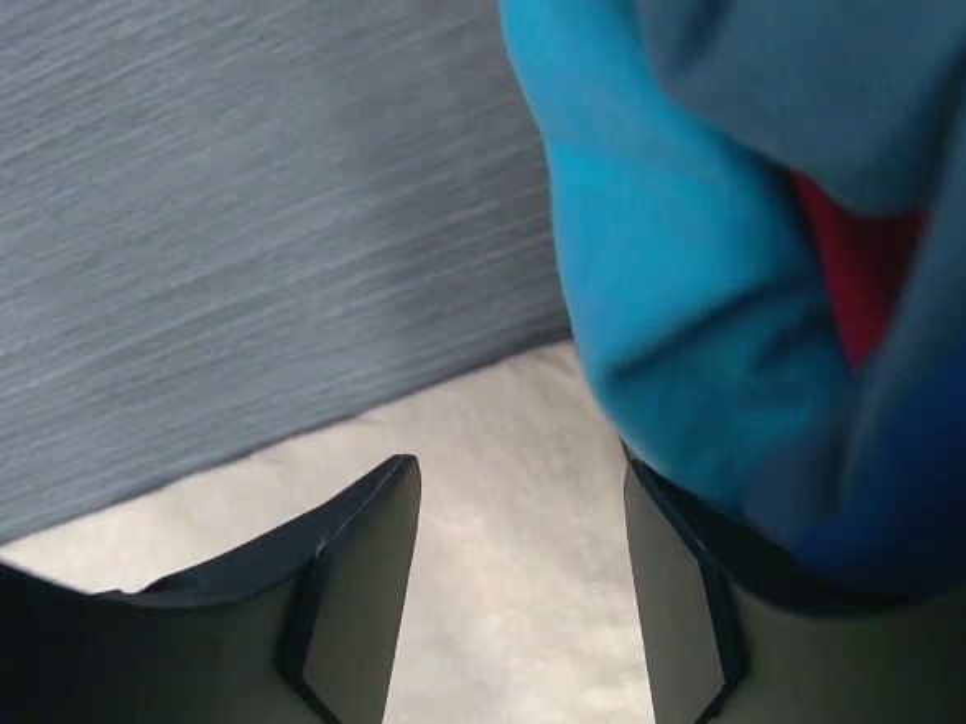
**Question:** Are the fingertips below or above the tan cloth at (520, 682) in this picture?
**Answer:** Above.

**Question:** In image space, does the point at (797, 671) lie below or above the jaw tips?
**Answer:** Below.

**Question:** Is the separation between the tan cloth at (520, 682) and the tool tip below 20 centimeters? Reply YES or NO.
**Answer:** YES.

